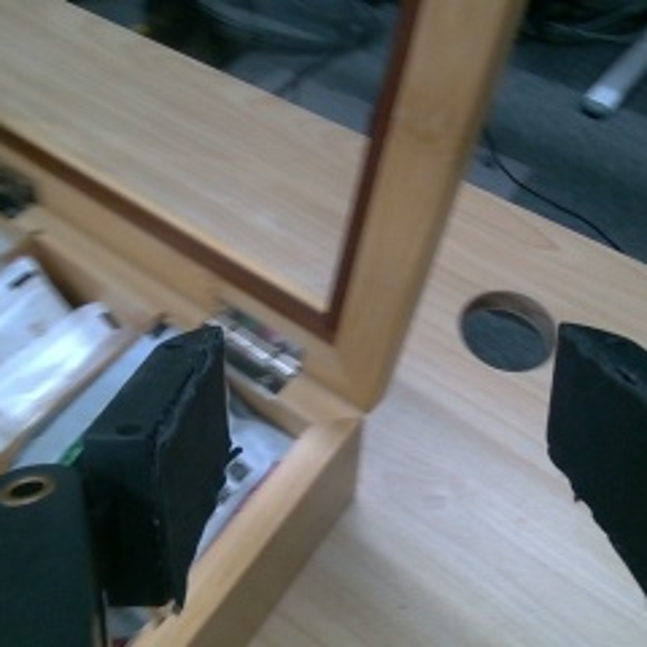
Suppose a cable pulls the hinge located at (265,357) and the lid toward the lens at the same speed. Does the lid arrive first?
No

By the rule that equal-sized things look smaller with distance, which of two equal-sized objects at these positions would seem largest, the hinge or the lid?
The hinge

